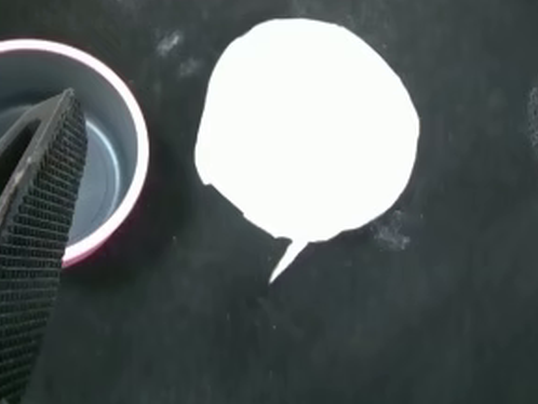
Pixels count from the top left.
I'm about to grab the disc. How wide is it?
That'd be about 0.103 m.

Give me the depth of the disc.
I'd estimate 0.275 m.

